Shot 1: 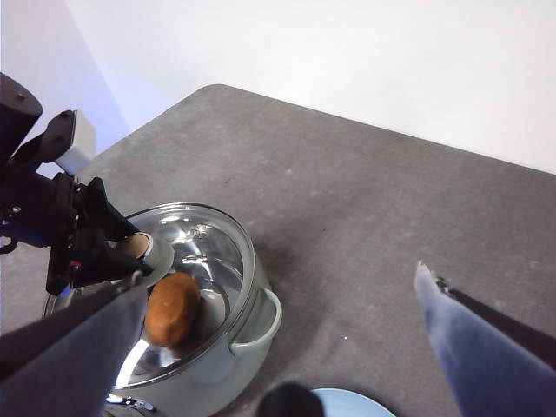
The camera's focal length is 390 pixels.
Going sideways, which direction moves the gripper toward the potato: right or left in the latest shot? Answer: left
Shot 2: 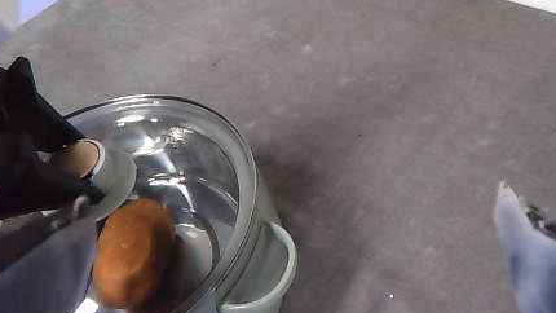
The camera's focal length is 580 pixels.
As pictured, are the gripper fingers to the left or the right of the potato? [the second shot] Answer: right
